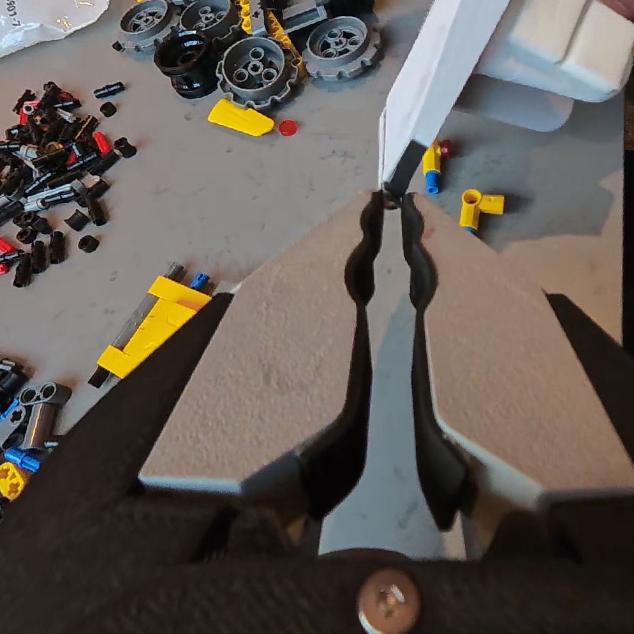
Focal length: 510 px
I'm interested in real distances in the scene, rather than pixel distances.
[INFO] point (569, 245) / point (471, 331) distance: 11.4 cm.
[INFO] point (241, 163) distance from viewpoint: 24.3 cm.
[INFO] farther object (point (471, 331) | point (569, 245)): Point (569, 245).
[INFO] Euclidean distance point (95, 121) to point (539, 85): 24.3 cm.
[INFO] shallower of point (539, 85) and point (95, 121): Point (539, 85).
[INFO] point (249, 18) observed depth: 26.3 cm.
[INFO] point (383, 316) depth estimate: 18.9 cm.
